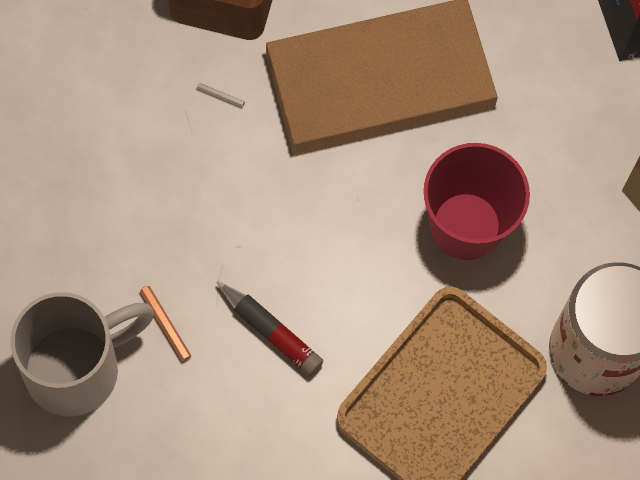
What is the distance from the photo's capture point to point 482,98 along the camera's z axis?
5.169ft

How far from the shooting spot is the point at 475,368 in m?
1.53

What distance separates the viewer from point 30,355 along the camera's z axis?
152.1cm

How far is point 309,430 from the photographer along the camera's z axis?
4.970 feet

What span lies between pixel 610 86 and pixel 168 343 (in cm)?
40.7

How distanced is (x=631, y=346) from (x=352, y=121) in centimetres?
29.1

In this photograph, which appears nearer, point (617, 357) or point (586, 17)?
point (617, 357)

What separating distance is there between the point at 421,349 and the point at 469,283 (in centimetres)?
6.6

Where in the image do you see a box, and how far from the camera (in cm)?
(380, 76), 157.9 cm

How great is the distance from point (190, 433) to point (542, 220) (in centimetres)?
31.9

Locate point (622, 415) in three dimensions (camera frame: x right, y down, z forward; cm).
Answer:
(22.8, 13.2, 152.6)

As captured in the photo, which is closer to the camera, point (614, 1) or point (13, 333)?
point (13, 333)

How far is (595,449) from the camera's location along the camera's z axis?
1.52 metres

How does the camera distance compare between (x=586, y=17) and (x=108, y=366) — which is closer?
(x=108, y=366)

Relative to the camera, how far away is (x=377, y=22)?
159.3 centimetres

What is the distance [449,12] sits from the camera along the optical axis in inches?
62.89

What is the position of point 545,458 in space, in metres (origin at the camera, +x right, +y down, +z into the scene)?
(0.169, 0.164, 1.514)

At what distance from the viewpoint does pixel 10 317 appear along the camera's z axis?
153.5cm
